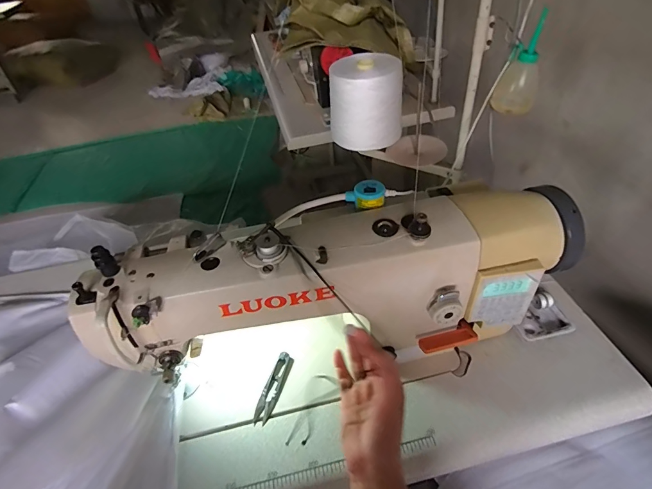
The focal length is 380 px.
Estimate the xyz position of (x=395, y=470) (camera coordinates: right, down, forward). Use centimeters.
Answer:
(6.9, 22.4, 37.3)

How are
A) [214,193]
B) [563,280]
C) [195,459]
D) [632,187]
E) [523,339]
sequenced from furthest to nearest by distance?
1. [214,193]
2. [563,280]
3. [632,187]
4. [523,339]
5. [195,459]

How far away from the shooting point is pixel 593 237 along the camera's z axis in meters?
0.830

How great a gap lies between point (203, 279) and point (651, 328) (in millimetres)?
943

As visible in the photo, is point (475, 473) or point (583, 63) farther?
point (583, 63)

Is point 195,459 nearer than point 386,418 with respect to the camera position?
No

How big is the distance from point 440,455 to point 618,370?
0.278m

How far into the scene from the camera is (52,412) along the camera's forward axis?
18.69 inches

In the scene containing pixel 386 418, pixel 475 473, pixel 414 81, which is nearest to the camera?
pixel 386 418

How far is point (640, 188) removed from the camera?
0.720m

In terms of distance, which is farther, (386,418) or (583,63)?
(583,63)

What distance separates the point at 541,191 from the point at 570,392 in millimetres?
270

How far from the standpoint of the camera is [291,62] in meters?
1.565

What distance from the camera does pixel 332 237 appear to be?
1.432 feet

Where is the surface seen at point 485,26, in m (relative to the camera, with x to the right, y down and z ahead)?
(0.252, -0.344, 0.594)

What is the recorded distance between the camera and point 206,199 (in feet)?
8.367

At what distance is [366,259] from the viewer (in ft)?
1.355

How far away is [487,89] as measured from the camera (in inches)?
25.54

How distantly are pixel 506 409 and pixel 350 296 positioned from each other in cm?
27.0

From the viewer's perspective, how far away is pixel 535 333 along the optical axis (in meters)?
0.574

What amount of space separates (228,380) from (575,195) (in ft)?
2.679

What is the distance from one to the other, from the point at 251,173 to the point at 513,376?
94.46 inches

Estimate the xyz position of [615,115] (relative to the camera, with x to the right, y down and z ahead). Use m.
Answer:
(0.563, -0.252, 0.732)
